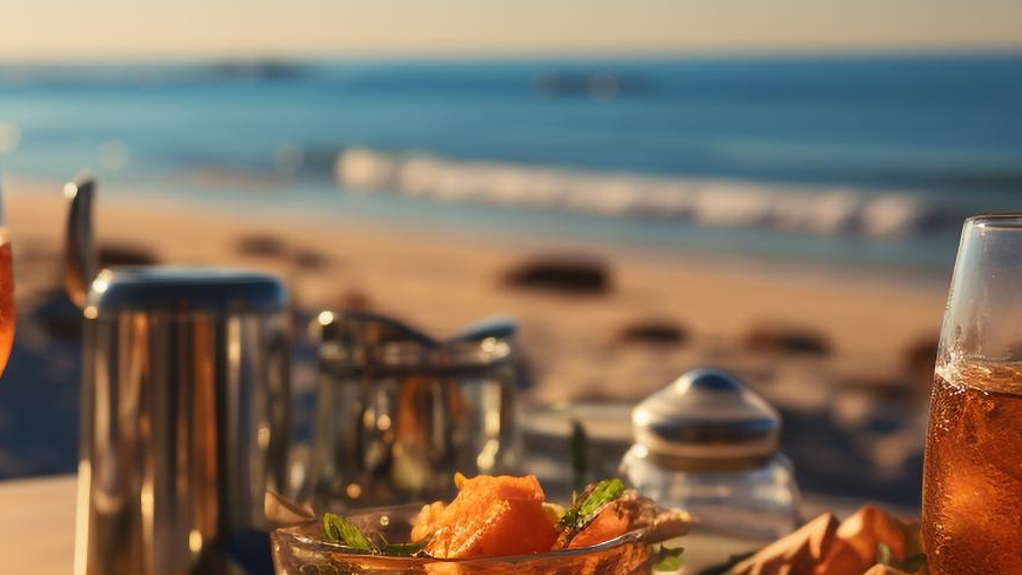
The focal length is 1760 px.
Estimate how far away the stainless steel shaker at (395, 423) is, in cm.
68.7
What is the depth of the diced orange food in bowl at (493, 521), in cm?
43.8
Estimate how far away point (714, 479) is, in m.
0.599
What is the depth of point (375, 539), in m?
0.452
